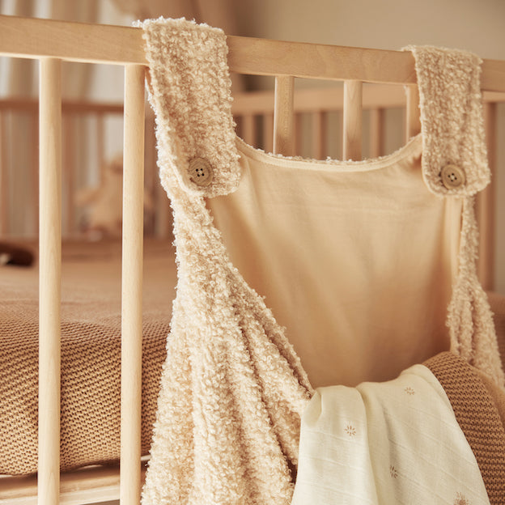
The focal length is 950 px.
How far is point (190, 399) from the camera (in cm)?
84.4
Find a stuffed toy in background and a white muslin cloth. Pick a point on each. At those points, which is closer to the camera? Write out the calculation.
Stuffed toy in background: pixel (108, 203), depth ≈ 205.2 cm
White muslin cloth: pixel (386, 446), depth ≈ 83.6 cm
Depths: 83.6 < 205.2
Closer: white muslin cloth
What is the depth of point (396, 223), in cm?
92.5
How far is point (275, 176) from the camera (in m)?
0.87
